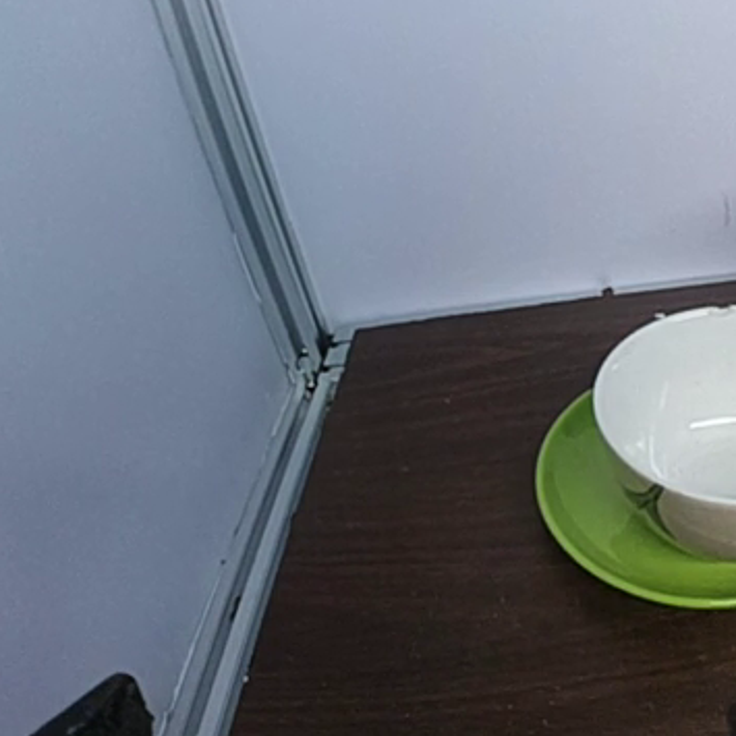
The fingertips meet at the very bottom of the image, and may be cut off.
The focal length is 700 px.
The gap between the jaw tips and the green saucer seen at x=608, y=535 is about twenty centimetres.
